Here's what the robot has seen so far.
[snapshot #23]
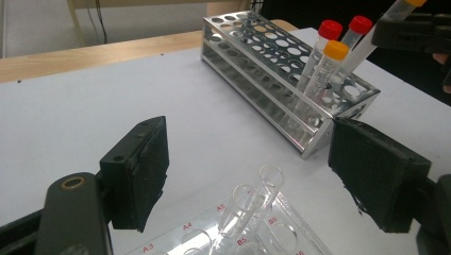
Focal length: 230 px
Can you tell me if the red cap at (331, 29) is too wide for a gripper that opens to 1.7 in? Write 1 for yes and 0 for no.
0
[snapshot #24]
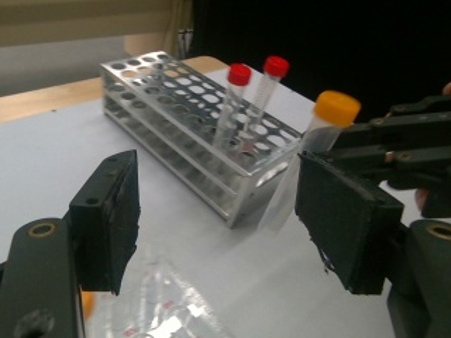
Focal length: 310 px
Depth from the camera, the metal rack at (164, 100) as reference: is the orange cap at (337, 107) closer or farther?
closer
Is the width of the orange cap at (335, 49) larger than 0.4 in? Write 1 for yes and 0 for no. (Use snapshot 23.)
1
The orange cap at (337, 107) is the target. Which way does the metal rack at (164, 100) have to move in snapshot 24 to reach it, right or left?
right
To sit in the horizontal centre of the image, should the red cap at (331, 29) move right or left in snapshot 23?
left
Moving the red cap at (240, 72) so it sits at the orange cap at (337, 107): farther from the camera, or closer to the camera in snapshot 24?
closer
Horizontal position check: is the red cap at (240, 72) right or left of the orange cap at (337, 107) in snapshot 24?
left
